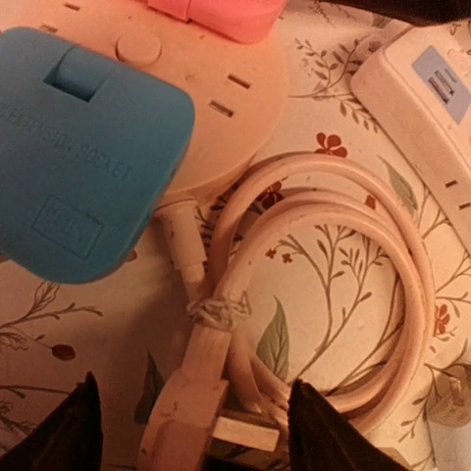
which way from the gripper is the pink plug near (242, 20) in the image, left or right?
a) left
b) right

b

Should the gripper move down or up in the image to stay away from the pink plug near (242, 20)?
a) up
b) down

b

